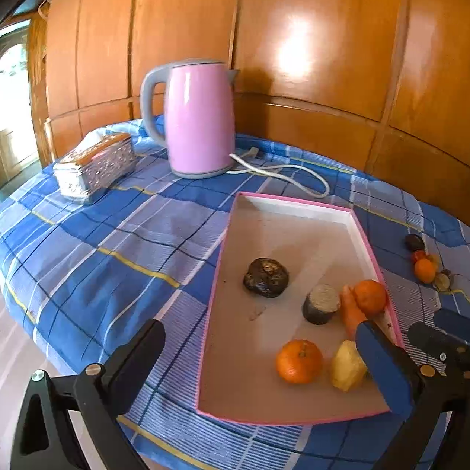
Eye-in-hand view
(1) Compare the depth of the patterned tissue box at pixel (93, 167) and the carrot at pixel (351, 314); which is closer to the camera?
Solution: The carrot is closest.
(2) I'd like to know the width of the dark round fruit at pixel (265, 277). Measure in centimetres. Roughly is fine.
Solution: My estimate is 5 centimetres.
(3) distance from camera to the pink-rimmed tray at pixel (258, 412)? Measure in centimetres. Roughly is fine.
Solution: I'd estimate 16 centimetres.
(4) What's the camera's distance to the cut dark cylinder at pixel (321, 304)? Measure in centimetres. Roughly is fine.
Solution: Looks like 21 centimetres.
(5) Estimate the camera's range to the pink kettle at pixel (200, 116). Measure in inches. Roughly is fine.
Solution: Depth: 14 inches.
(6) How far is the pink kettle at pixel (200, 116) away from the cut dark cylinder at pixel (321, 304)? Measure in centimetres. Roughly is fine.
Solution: Looks like 37 centimetres.
